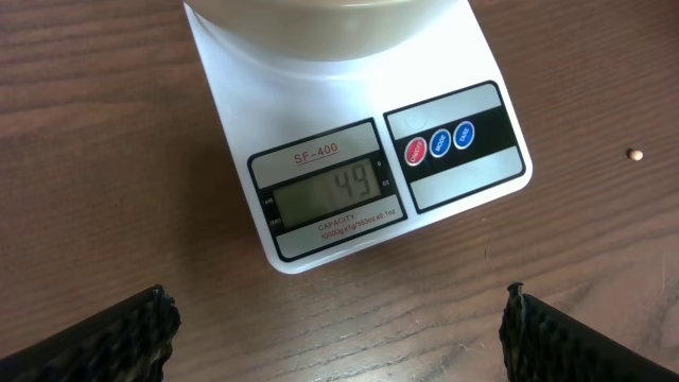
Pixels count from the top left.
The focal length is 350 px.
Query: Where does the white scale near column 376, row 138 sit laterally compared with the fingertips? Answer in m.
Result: Maybe 0.02 m to the right.
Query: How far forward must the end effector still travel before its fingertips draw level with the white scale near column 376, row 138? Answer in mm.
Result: 98 mm.
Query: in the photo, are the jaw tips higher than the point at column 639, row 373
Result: Yes.
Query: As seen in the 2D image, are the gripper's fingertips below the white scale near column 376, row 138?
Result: Yes.
